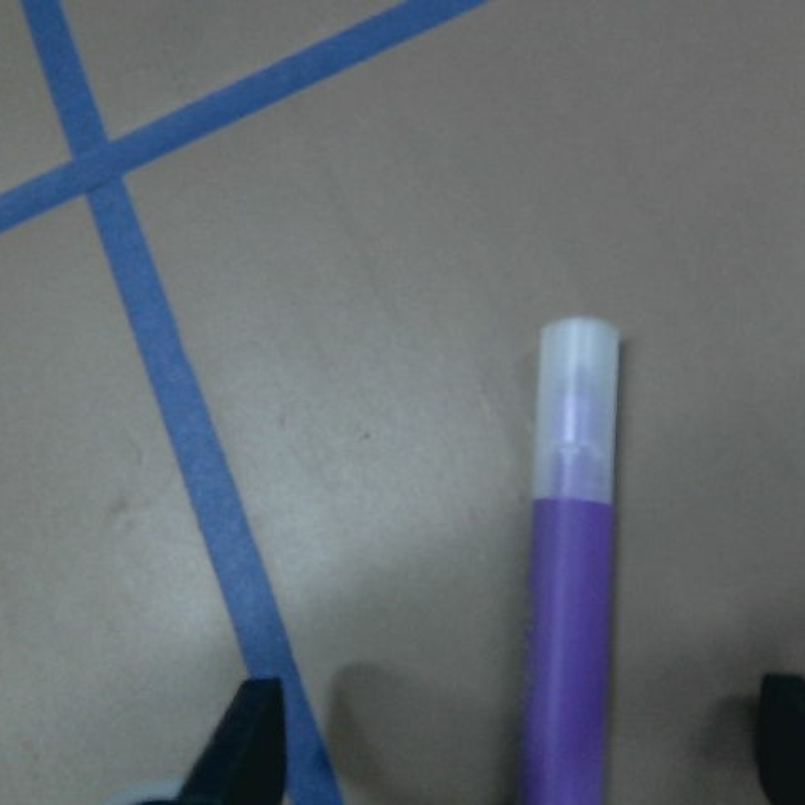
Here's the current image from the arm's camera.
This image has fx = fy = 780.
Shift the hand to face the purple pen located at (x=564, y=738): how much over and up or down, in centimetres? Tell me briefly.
Translate 0.6 cm to the right and 0.2 cm down.
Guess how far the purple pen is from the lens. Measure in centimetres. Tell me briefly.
About 14.2 cm from the camera.
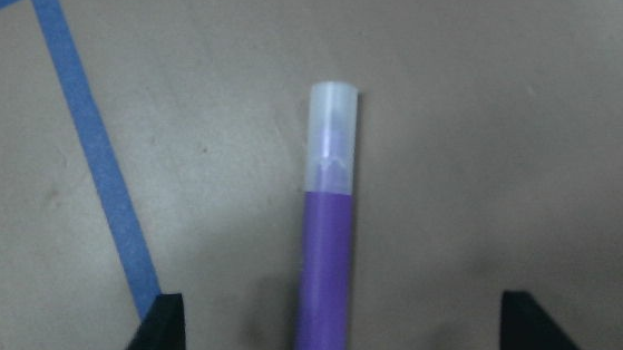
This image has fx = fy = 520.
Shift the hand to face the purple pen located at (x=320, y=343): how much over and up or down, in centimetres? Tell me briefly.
Translate 0.8 cm to the left and 1.2 cm down.
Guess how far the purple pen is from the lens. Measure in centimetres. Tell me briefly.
About 15.6 cm from the camera.
